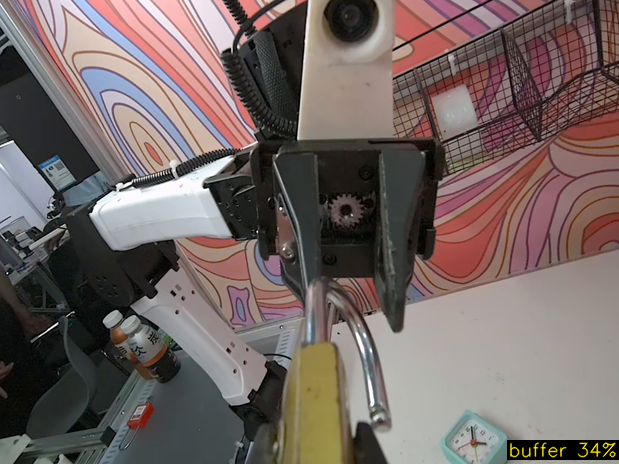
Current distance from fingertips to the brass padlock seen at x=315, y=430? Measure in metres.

0.026

